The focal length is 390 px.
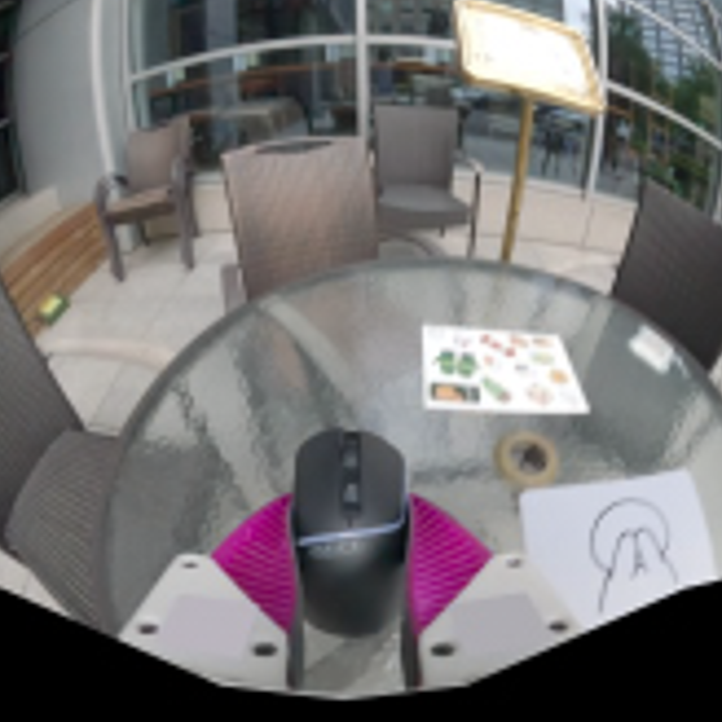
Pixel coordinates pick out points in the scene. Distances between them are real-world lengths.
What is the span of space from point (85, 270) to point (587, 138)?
156.19 inches

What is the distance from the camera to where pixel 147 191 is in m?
2.231

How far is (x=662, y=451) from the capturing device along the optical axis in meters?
0.368

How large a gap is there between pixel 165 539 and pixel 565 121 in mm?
3242

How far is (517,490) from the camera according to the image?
13.79 inches

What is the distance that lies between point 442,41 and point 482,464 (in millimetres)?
2687

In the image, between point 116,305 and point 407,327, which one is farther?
point 116,305

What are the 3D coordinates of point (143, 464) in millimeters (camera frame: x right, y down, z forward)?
(-240, 117, 367)

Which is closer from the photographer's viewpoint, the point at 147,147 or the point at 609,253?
the point at 147,147

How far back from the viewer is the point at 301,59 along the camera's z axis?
81.01 inches

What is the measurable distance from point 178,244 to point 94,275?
2.351 ft

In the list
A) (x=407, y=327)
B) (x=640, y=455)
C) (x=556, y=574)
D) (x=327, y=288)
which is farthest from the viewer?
(x=327, y=288)

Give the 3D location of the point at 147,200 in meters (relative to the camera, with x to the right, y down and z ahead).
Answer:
(-1.358, -1.025, 2.032)

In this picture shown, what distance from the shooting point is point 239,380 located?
1.537 ft

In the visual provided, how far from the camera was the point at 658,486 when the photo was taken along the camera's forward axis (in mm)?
328

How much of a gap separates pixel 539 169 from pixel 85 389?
130.07 inches

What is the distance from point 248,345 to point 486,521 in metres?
0.377

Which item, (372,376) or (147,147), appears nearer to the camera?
(372,376)

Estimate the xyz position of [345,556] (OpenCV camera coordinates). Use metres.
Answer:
(-0.005, 0.070, 0.125)

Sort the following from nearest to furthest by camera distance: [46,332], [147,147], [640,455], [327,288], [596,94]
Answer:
[640,455]
[327,288]
[596,94]
[46,332]
[147,147]

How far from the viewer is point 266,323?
21.83 inches

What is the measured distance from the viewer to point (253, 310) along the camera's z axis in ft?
1.910

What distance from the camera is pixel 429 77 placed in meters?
2.119
